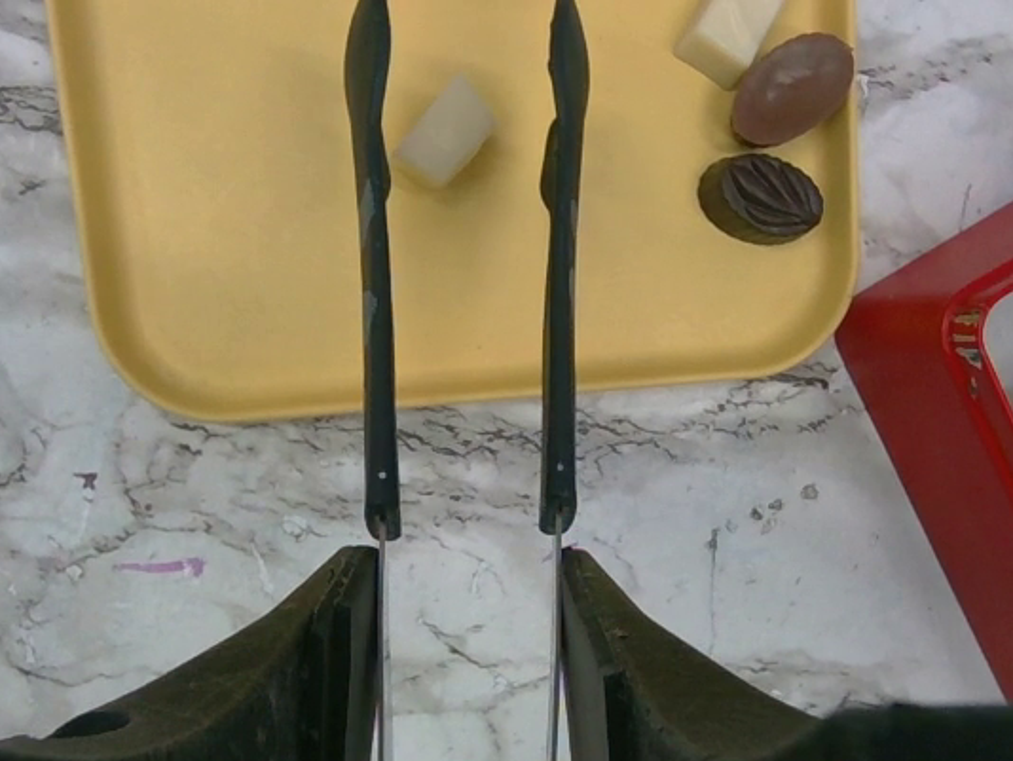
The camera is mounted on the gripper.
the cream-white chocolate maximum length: 1.1 inches.
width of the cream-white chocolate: 0.6 inches.
